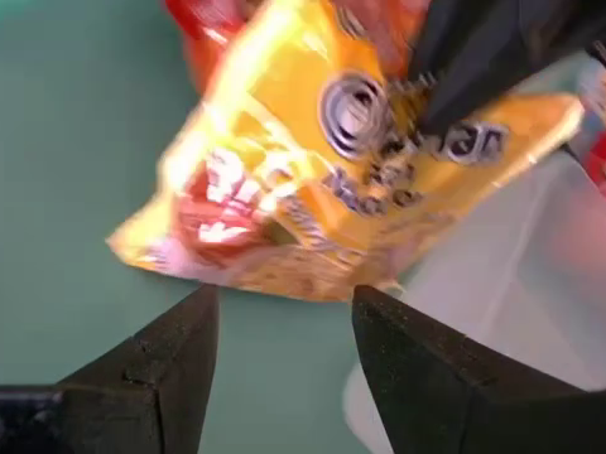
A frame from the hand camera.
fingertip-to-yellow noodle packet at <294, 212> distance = 2.8 centimetres
